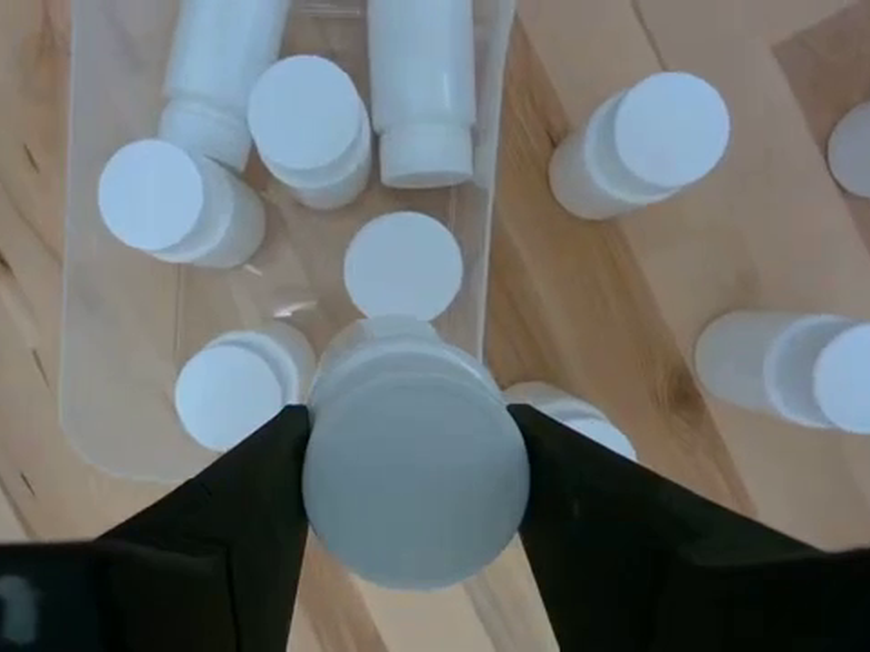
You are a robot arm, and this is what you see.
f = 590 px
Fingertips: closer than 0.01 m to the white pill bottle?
no

